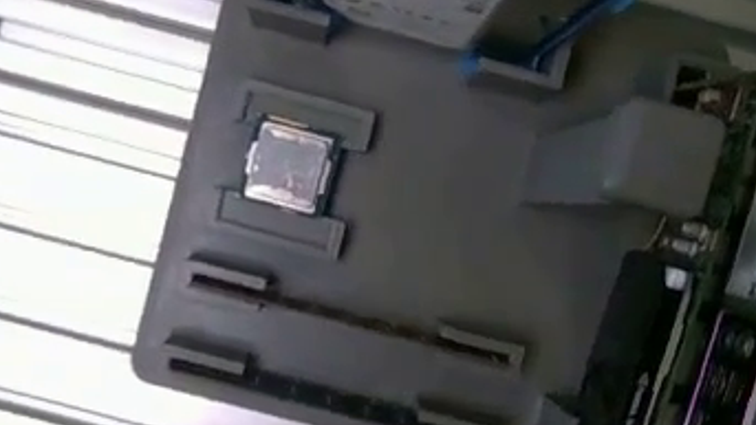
[INFO] the small square chip span across: 35 mm
[INFO] measured depth of the small square chip: 357 mm
